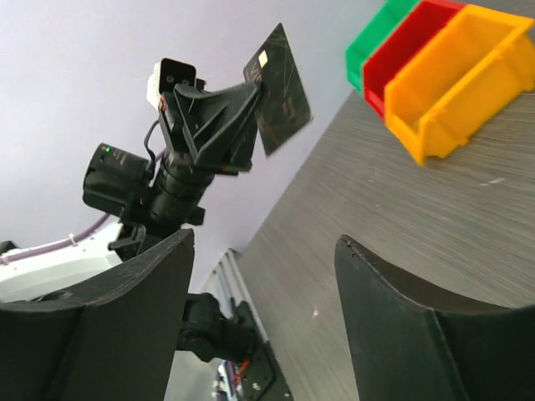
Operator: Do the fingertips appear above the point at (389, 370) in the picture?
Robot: yes
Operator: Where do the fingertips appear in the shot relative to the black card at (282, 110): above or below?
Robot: below
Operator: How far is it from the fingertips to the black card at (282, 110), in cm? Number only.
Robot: 13.6
